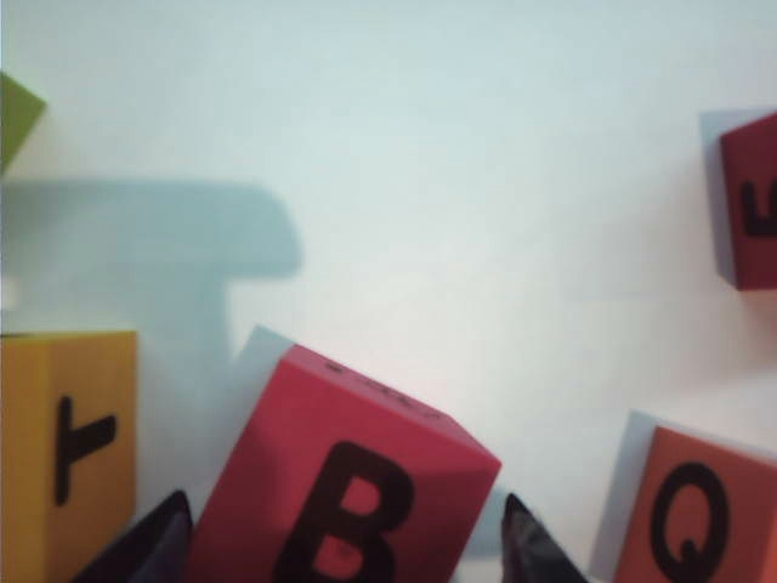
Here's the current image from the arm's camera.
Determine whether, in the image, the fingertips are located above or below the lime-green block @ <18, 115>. Below
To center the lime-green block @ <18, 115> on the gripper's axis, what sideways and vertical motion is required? Left by 3.5 inches; up by 2.0 inches
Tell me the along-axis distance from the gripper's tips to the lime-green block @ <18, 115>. 3.2 inches
